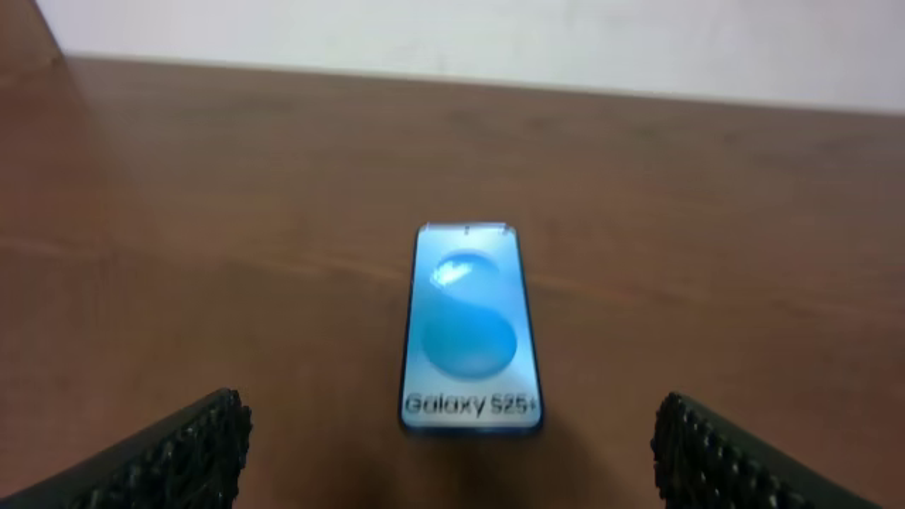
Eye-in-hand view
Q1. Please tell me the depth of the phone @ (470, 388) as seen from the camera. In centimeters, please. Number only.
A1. 24.2

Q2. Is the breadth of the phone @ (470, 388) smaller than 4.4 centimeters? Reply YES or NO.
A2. NO

